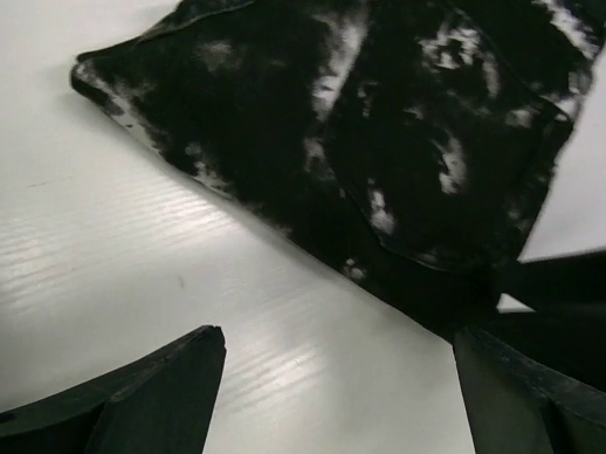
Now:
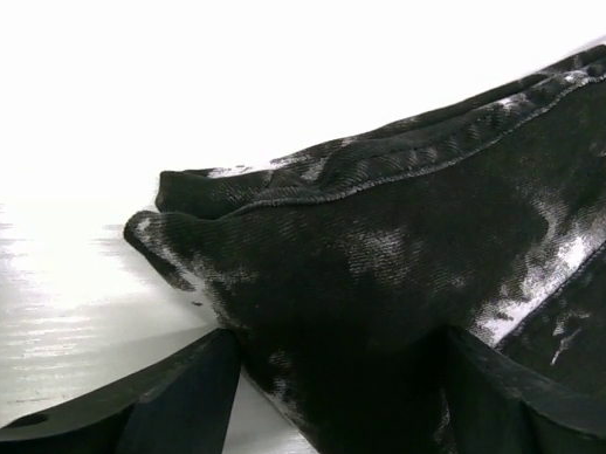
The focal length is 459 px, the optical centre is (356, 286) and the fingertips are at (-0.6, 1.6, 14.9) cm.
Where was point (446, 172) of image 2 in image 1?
[250, 7]
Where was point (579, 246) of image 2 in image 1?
[354, 34]
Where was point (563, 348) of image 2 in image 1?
[368, 106]
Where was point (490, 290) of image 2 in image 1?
[313, 71]
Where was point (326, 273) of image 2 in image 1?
[196, 75]
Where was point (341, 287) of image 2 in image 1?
[208, 83]
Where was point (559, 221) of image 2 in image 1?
[335, 21]
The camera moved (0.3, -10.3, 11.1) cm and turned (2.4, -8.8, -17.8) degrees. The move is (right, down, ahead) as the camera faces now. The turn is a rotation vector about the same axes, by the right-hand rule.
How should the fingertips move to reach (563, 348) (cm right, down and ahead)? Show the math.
Match in image 1: (368, 106)
Lens distortion: small
Corrected for the turn = (368, 106) rotated by (-2.4, 8.8, 17.8) degrees = (490, 147)
Disparity in y = 147 − 348 = -201 px
Pixels from centre = 147 − 286 = -139 px
Depth = (focal length × move down − pixels from centre × move ahead) ÷ disparity = (459 × (-10.3) − (-139) × 11.1) ÷ (-201) = (-4727.7 − (-1542.9)) ÷ (-201) = -3184.8 ÷ (-201) = 15.8 cm
Right of the camera = (x − centre x) × depth ÷ focal length = (563 − 356) × 15.8 ÷ 459 = 7.1 cm
Down from the camera = (y − centre y) × depth ÷ focal length = (348 − 286) × 15.8 ÷ 459 = 2.1 cm
Offset = (right, down, depth) − fingertips = (7.1, 2.1, 15.8) − (-0.6, 1.6, 14.9) = (7.7, 0.5, 0.9) cm
Between the fingers? no
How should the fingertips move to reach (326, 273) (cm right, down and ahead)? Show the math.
Match in image 1: (196, 75)
Lens distortion: small
Corrected for the turn = (196, 75) rotated by (-2.4, 8.8, 17.8) degrees = (337, 77)
Disparity in y = 77 − 273 = -196 px
Pixels from centre = 77 − 286 = -209 px
Depth = (focal length × move down − pixels from centre × move ahead) ÷ disparity = (459 × (-10.3) − (-209) × 11.1) ÷ (-196) = (-4727.7 − (-2319.9)) ÷ (-196) = -2407.8 ÷ (-196) = 12.3 cm
Right of the camera = (x − centre x) × depth ÷ focal length = (326 − 356) × 12.3 ÷ 459 = -0.8 cm
Down from the camera = (y − centre y) × depth ÷ focal length = (273 − 286) × 12.3 ÷ 459 = -0.3 cm
Offset = (right, down, depth) − fingertips = (-0.8, -0.3, 12.3) − (-0.6, 1.6, 14.9) = (-0.2, -1.9, -2.6) cm
Between the fingers? no
